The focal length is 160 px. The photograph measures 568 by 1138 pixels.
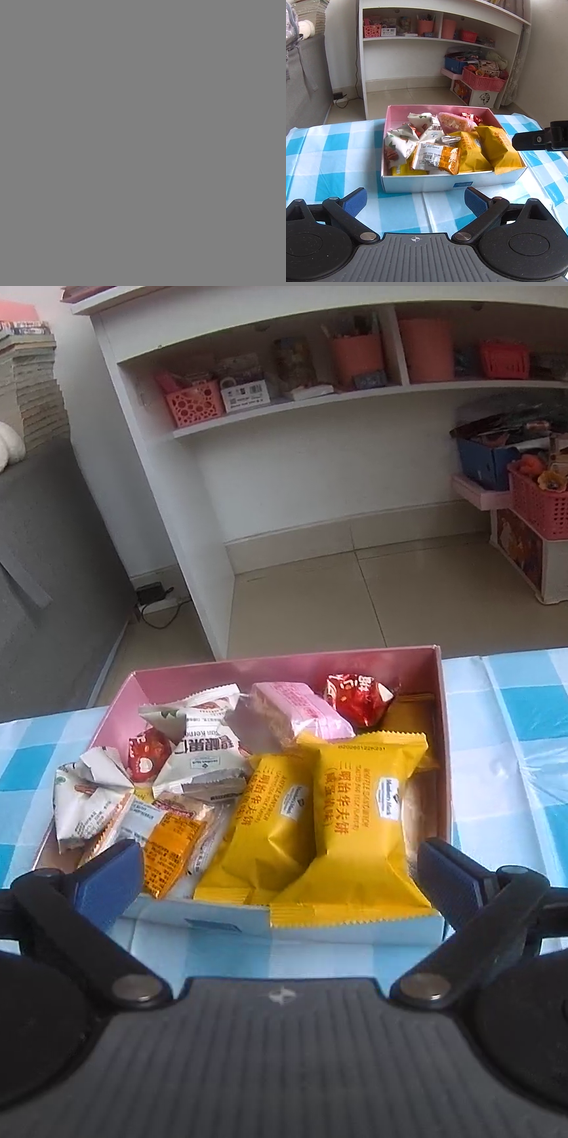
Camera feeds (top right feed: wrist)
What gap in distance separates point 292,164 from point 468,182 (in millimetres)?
342

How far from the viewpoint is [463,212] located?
0.233 metres

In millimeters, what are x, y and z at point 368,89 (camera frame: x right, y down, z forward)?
(-448, -402, 1156)

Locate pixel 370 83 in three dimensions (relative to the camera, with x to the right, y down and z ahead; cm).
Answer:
(-42.9, -44.5, 113.4)

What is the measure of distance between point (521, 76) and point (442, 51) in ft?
2.079

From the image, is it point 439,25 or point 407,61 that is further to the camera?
point 407,61

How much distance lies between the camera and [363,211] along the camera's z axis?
213 millimetres

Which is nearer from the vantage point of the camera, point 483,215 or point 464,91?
point 483,215

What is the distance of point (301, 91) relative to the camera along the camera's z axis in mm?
469

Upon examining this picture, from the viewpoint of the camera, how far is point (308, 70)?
490mm

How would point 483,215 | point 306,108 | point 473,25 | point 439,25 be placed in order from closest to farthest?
point 483,215 → point 306,108 → point 439,25 → point 473,25

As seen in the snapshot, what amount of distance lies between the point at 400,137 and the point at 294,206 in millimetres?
195

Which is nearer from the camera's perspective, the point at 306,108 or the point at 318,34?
the point at 306,108

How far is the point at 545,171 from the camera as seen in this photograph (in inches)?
12.40

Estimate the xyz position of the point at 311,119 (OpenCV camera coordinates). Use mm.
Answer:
(-499, -104, 570)

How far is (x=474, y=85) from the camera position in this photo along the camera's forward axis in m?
1.017

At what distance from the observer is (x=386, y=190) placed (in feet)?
0.779

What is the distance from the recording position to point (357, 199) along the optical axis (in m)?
0.111

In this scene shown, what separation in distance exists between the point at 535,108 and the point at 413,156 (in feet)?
3.586

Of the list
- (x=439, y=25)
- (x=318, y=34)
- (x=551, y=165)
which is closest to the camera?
(x=551, y=165)

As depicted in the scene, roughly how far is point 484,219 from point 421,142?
23.2 cm

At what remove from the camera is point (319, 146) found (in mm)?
292

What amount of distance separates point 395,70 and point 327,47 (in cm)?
55.1
